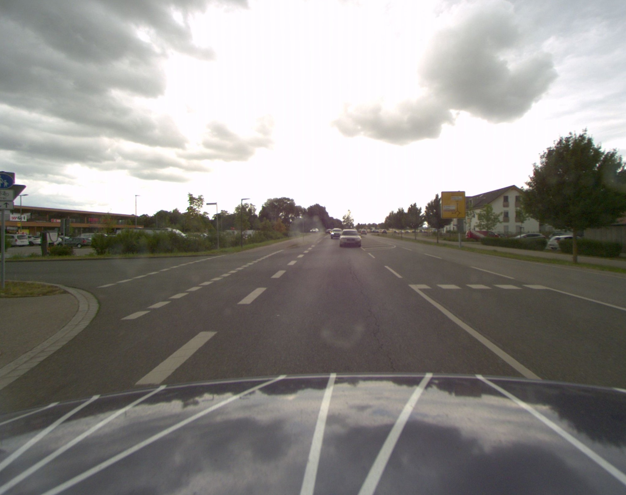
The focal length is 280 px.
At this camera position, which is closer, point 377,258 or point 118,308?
point 118,308

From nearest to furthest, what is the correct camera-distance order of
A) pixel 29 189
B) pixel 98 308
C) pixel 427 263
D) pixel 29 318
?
pixel 29 318, pixel 98 308, pixel 29 189, pixel 427 263

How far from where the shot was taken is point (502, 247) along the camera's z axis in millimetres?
30713

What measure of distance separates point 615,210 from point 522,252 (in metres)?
13.3

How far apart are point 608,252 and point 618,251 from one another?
0.60m

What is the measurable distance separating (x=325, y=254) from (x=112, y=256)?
13.7 meters

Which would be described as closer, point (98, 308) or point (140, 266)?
point (98, 308)

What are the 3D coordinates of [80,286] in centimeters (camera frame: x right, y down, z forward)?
(-750, 123, 992)

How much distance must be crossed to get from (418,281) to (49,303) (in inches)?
382

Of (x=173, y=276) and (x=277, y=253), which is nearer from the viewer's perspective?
(x=173, y=276)

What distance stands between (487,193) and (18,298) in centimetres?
7043

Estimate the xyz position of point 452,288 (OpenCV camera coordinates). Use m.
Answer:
(3.86, 1.12, 7.57)

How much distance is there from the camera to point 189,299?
280 inches

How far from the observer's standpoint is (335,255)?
665 inches

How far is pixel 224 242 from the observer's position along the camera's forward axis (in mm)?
24886

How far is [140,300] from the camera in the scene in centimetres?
745

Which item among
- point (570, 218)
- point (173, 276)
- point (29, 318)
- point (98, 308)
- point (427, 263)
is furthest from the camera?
point (570, 218)

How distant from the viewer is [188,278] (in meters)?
10.3

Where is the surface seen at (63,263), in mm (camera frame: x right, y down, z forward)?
(-14183, 850, 17456)

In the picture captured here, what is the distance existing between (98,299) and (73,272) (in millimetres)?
7140

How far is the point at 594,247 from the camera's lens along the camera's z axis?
65.0ft

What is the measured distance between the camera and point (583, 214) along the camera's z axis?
44.8 feet

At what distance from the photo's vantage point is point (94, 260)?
1820 centimetres
